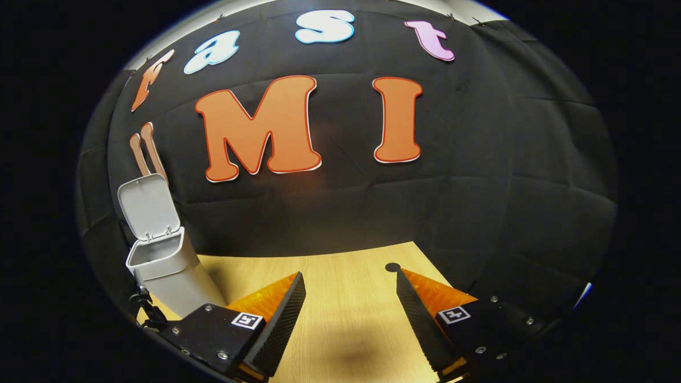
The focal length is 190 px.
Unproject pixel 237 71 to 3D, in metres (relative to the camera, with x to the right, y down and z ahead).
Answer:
(-0.295, -0.389, 0.359)

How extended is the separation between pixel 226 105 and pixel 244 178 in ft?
0.864

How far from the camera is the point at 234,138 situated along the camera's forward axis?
44.8cm

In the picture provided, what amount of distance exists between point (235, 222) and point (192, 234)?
0.657 feet

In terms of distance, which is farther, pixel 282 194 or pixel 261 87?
pixel 282 194

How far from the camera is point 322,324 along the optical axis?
0.379 m

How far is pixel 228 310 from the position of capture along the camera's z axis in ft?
0.219

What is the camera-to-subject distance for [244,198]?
1.747 feet

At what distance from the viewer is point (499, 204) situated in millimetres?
500

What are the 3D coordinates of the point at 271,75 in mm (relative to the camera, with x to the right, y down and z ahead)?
(-188, -359, 387)

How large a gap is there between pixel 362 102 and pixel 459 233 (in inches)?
27.05

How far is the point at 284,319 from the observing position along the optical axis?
0.083 metres

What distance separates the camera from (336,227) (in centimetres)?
62.1

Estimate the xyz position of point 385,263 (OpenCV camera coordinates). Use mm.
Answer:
(161, 292, 601)

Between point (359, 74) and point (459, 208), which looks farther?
point (459, 208)

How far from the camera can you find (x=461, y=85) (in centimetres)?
43.1

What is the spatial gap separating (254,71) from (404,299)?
0.613 meters

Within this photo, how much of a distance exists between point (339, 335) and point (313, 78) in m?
0.772

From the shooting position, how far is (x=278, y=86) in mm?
406

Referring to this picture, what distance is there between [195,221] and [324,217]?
18.66 inches
